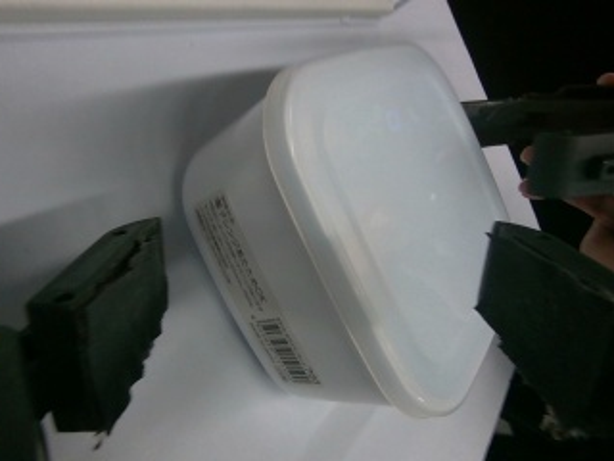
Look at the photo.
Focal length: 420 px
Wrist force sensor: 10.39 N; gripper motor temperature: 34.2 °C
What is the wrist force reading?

10.39 N

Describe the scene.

A white plastic box with a rounded lid sits on a white surface, with a printed barcode label on its side. Dark gripper jaws with ragged edges reach in from the left and right. Part of a hand and a dark object are visible at the right.

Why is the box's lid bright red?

The lid isn't red; it is a whitish, translucent colour.

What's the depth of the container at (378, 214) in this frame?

122 millimeters

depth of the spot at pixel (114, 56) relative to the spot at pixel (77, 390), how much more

82 millimeters

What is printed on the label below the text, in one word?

Barcode

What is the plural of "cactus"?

Cacti or cactuses

